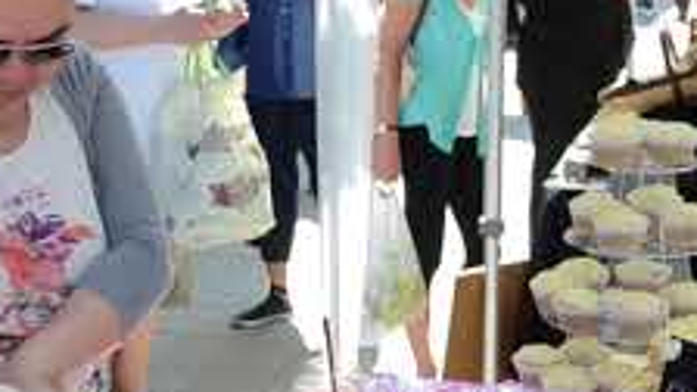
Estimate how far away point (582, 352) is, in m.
2.418
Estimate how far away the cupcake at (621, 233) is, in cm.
264.8
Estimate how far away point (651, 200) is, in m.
2.773
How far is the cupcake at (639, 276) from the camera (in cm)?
258.2
